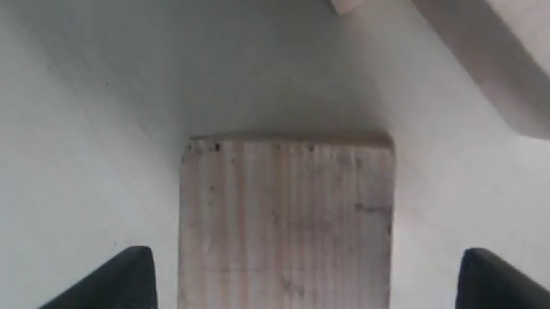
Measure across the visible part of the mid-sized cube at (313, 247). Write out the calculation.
Actual span ≈ 4.8 cm
Endpoints: (179, 243), (391, 250)
Span in pixels = √((391 − 179)² + (250 − 243)²) = 212 px
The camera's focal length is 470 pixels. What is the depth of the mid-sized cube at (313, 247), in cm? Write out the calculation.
Distance = focal length × actual span ÷ span in pixels = 470 × 4.8 ÷ 212 = 10.6 cm
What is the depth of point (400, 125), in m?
0.15
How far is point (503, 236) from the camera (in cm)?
14.4
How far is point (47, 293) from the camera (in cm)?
17.6
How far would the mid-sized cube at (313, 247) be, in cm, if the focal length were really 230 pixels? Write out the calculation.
Distance = focal length × actual span ÷ span in pixels = 230 × 4.8 ÷ 212 = 5.2 cm
